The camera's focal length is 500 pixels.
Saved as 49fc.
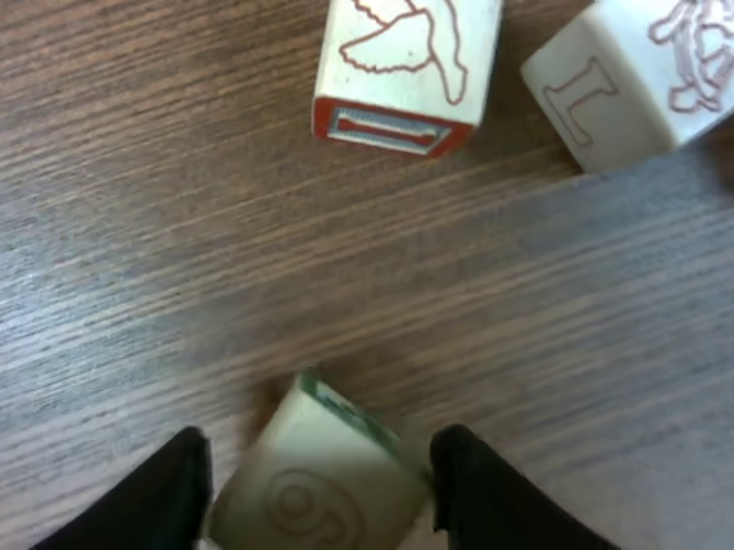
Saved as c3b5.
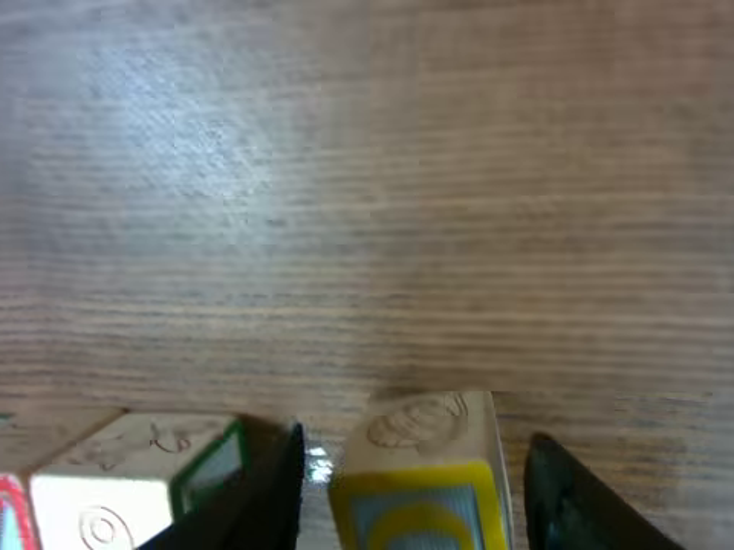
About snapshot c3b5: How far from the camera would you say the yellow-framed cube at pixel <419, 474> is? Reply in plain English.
7.4 centimeters from the camera.

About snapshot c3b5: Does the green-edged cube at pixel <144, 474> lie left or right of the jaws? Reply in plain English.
From what I can see, left.

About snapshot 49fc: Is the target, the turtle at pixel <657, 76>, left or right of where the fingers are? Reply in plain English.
Easy: right.

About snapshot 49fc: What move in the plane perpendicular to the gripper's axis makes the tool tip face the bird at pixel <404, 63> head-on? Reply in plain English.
Needs 1.4 centimeters to the right and 6.8 centimeters up to point at the bird at pixel <404, 63>.

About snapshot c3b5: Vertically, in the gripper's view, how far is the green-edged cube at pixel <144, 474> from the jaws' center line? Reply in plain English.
Roughly 0.2 centimeters down.

